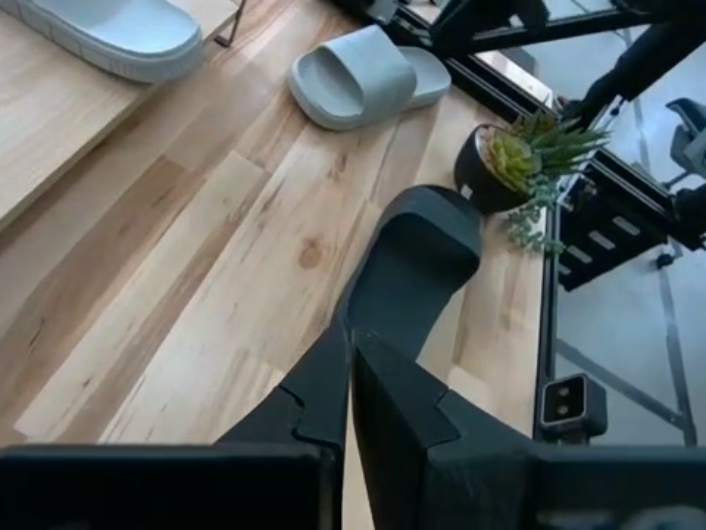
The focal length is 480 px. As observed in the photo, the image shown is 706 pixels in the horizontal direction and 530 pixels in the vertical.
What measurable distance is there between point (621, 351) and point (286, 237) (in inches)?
81.33

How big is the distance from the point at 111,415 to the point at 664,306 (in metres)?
2.710

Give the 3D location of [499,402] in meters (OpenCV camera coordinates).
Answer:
(0.130, 0.124, 0.438)

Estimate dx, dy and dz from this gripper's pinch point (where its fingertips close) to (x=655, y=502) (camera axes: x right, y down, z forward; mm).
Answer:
(22, -2, -72)

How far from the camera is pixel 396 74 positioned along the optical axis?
1.704 ft

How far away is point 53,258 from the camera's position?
0.308 m

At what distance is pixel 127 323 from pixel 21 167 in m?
0.119

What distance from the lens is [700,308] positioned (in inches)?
102.14

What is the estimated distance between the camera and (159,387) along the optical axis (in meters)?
0.301

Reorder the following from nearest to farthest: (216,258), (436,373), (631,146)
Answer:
(216,258) → (436,373) → (631,146)

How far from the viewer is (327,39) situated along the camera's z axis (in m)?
0.602

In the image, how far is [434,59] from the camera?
2.137 ft

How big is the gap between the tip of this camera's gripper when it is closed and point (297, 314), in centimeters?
27.5

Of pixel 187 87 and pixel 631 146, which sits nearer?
pixel 187 87

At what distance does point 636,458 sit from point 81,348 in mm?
321

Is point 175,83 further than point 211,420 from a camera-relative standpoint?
Yes

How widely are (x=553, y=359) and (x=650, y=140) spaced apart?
2855 millimetres

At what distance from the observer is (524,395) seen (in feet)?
1.496

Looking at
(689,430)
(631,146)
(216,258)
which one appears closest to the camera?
(216,258)

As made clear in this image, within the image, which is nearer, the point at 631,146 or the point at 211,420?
the point at 211,420

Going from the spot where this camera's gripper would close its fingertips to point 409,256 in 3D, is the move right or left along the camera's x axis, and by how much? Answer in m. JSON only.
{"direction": "right", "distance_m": 0.048}

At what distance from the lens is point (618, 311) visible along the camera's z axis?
2.212m

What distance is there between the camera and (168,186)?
0.380 metres

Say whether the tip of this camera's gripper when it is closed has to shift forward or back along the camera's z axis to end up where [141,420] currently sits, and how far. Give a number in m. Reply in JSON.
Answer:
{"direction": "forward", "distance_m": 0.177}

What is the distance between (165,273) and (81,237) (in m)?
0.063

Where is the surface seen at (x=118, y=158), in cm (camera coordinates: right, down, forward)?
(-19.0, -8.7, 37.1)

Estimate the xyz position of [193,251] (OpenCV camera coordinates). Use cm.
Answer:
(-12.5, -1.1, 36.2)
